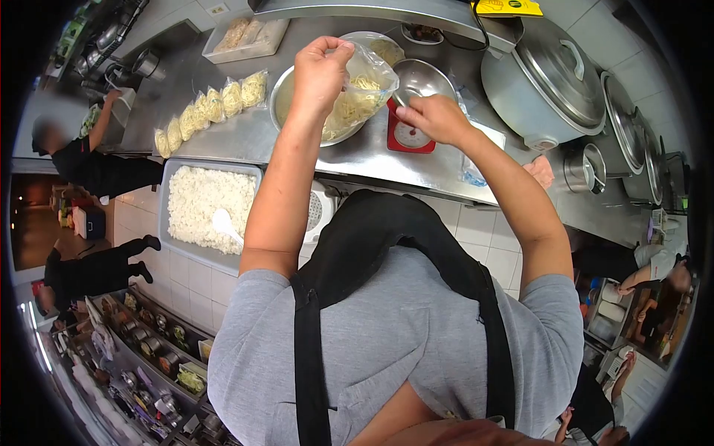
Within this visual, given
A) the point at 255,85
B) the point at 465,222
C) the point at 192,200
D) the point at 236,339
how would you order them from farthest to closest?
1. the point at 465,222
2. the point at 192,200
3. the point at 255,85
4. the point at 236,339

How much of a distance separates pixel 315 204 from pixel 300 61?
2.705 feet

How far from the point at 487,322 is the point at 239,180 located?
98.0 centimetres

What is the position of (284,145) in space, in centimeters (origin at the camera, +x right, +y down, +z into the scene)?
(-9.9, -10.1, 29.0)

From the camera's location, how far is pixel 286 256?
35.4cm

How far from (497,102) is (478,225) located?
3.586 ft

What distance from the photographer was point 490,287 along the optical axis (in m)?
0.243

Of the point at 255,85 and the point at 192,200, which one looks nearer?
the point at 255,85

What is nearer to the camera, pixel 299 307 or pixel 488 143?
pixel 299 307

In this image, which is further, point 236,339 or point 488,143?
point 488,143

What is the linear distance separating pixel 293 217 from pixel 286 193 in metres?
0.040

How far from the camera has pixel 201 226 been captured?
86.9cm

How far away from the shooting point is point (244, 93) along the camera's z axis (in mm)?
612

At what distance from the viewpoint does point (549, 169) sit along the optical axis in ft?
1.916

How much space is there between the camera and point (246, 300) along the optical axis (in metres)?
0.251

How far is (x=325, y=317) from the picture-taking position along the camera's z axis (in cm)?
21.5

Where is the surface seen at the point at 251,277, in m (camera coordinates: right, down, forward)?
(-0.144, 0.078, 0.280)

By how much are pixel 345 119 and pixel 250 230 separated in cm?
25.8

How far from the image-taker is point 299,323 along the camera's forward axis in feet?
0.687

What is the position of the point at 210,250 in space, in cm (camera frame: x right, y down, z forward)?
(-67.9, 14.4, 89.2)

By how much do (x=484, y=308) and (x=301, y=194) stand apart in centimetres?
29.4

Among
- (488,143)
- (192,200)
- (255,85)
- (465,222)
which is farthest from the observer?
(465,222)

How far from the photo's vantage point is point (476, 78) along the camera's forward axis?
1.968ft
